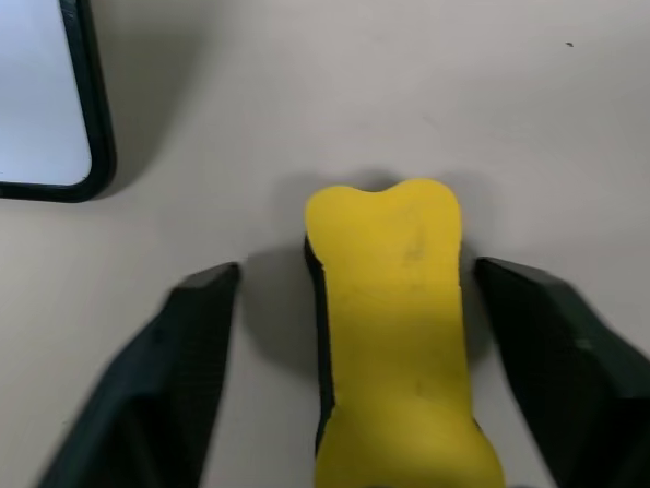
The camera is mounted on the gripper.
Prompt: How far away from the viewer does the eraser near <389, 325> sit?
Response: It's 3.5 in away.

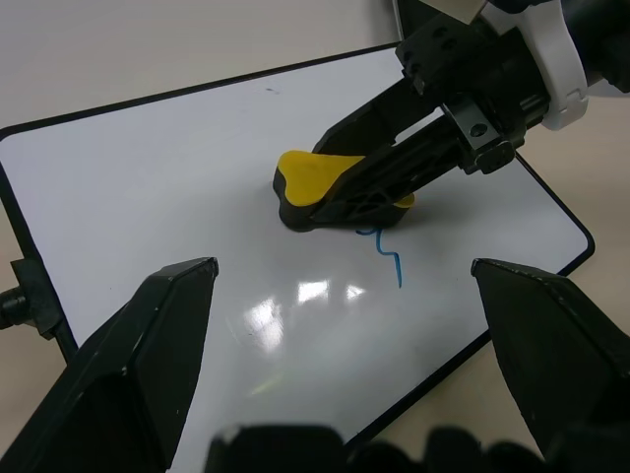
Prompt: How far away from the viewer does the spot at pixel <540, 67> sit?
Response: It's 5.6 in away.

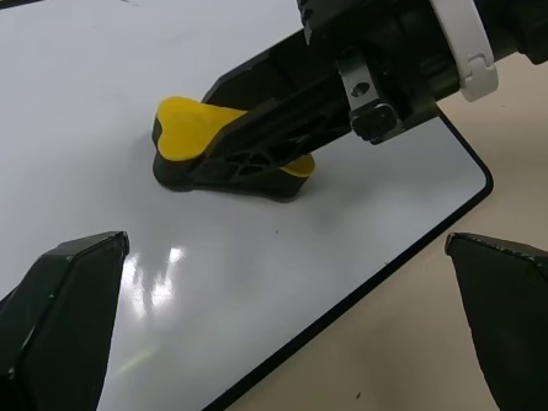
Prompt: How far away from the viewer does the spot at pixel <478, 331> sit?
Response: It's 3.7 in away.

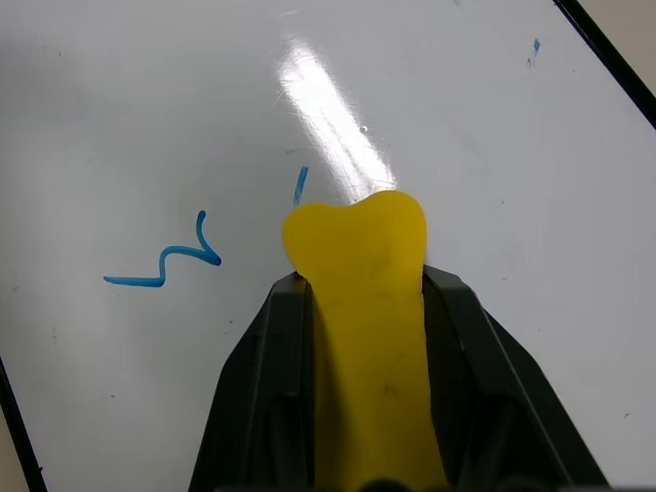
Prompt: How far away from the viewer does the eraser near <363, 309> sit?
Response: It's 3.4 in away.

